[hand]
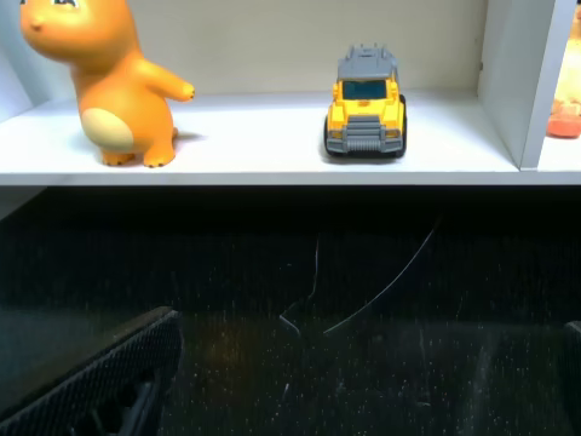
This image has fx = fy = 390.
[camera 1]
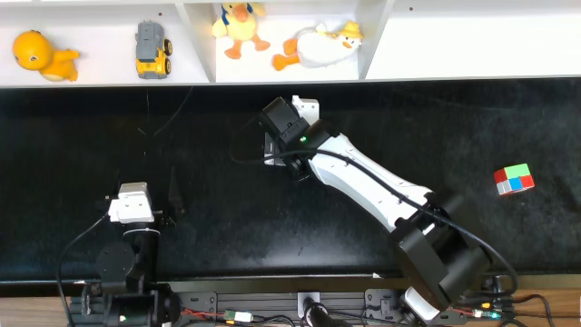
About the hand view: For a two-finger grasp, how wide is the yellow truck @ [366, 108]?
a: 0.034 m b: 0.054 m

b

